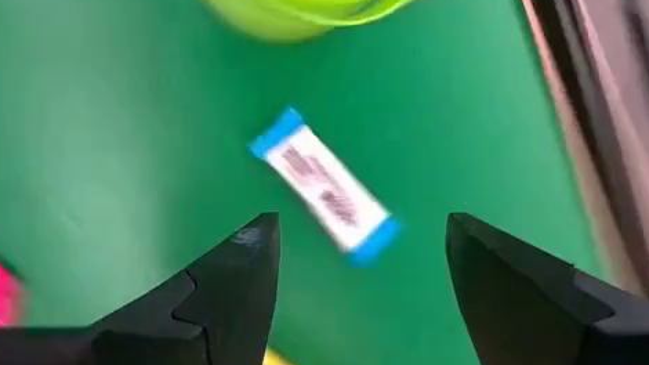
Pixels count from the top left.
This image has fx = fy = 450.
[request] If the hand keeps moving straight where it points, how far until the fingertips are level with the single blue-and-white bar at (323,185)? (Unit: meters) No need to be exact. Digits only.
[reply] 0.14
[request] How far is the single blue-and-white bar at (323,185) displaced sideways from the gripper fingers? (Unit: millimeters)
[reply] left by 16
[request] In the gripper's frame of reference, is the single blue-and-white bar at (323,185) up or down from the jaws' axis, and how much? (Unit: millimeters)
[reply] down by 46
